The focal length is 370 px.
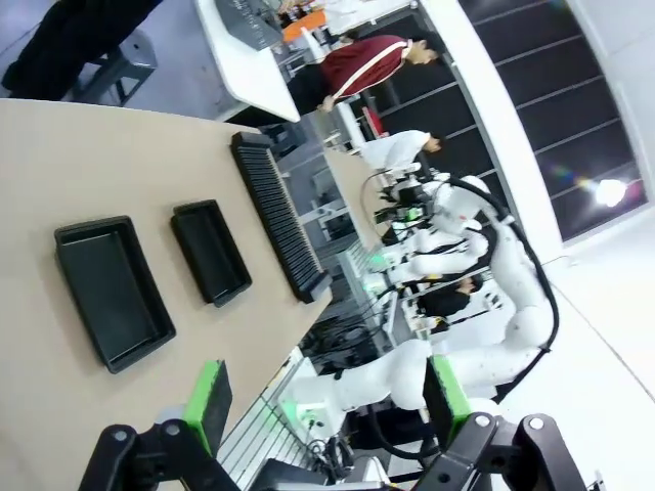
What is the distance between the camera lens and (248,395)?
0.675 meters

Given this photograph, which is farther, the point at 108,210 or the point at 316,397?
the point at 316,397

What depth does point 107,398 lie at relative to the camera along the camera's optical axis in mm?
394

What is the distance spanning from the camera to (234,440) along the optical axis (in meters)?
0.787

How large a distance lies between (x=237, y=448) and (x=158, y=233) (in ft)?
1.745

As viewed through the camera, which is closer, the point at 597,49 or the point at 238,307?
the point at 238,307

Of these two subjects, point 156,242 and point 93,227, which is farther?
point 156,242

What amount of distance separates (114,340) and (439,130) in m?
5.097

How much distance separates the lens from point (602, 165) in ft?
13.546

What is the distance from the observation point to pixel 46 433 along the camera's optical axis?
11.44 inches

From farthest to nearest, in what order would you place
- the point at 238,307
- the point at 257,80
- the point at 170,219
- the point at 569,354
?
the point at 569,354, the point at 257,80, the point at 238,307, the point at 170,219

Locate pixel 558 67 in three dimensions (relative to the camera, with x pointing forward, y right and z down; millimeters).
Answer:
(3979, 3337, -2612)

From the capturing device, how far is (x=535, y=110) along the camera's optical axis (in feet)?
13.951

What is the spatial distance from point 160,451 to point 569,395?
3.530 meters

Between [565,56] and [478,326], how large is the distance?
3.976 metres

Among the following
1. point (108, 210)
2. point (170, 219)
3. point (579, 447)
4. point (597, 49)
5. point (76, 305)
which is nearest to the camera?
point (76, 305)

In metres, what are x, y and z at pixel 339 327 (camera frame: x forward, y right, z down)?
(2.250, 0.119, 0.457)

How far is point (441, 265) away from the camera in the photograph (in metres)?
2.033

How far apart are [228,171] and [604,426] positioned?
3.084 meters

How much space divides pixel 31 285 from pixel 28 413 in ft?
0.500

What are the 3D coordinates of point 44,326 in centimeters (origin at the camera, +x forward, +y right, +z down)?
(34.7, -32.4, 8.6)

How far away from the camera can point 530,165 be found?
4.454m

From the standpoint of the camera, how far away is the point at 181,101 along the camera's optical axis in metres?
2.040
